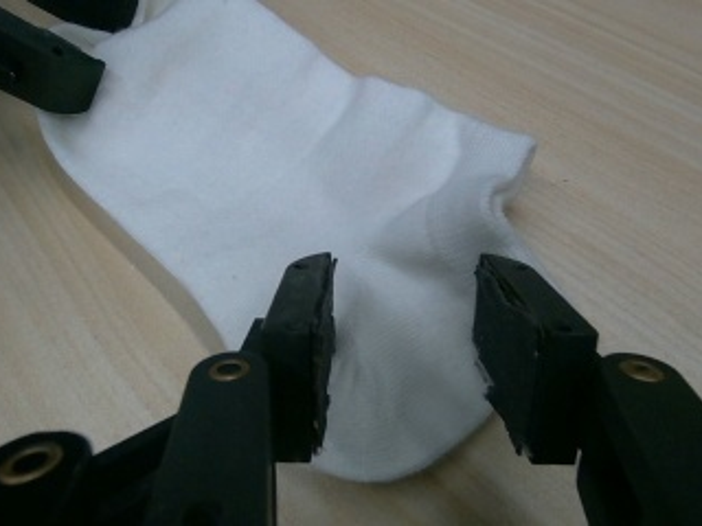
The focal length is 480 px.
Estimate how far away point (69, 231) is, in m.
0.14
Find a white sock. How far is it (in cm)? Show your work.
Pixel: (259, 158)
Edge pixels: (191, 295), (425, 96)
Apparent span = √((425 − 191)² + (295 − 96)²) = 307 px
Real span ≈ 7.7 cm
Distance = focal length × real span ÷ apparent span = 480 × 7.7 ÷ 307 = 12.0 cm
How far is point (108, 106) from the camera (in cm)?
15.0
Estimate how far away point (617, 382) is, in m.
0.06
